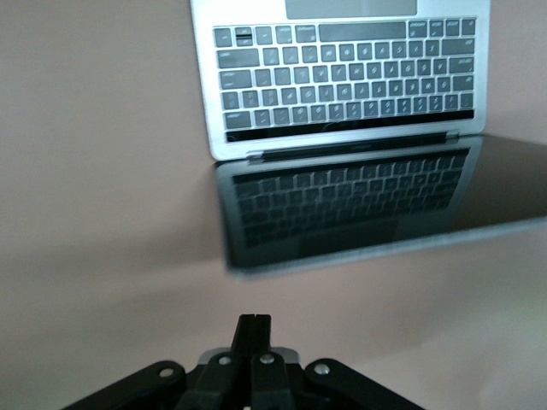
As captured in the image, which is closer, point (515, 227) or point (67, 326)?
point (515, 227)

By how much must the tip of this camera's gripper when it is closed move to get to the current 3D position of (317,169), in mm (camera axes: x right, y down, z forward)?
(45, -95, 114)

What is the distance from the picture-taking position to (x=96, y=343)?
1.115 feet

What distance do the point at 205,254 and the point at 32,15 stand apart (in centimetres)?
25.5

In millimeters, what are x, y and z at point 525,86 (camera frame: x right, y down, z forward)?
(280, -137, 369)

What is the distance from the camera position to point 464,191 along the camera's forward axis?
20.5 cm

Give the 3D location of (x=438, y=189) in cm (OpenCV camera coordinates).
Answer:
(10.4, -1.3, 21.2)

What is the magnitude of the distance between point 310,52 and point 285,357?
0.280m

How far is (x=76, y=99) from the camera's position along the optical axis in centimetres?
29.3

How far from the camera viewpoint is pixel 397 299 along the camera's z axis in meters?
0.397

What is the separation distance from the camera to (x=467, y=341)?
16.94 inches

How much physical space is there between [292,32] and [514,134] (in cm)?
28.0

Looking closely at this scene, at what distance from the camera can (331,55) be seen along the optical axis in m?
0.319

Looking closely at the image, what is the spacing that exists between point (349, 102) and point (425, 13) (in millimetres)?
116

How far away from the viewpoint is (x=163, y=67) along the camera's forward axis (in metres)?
0.301

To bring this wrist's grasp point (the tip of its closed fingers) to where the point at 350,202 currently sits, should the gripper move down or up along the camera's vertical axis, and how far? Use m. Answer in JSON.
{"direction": "up", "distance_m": 0.066}

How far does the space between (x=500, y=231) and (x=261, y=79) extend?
23.8 centimetres

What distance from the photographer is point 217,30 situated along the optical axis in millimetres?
297

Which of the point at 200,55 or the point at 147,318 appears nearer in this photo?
the point at 200,55

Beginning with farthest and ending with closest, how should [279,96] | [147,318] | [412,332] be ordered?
[412,332]
[147,318]
[279,96]

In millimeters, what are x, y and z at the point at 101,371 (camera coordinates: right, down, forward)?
(-185, 172, 347)

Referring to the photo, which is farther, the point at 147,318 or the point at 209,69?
the point at 147,318

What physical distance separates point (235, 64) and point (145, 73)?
0.082m

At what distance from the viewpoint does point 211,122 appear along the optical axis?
0.312 metres

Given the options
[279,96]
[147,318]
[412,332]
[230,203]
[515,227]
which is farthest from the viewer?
[412,332]

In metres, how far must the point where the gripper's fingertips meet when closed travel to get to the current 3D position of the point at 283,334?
0.229

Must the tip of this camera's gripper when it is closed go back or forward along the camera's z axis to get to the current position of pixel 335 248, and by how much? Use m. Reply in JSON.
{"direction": "back", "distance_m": 0.018}
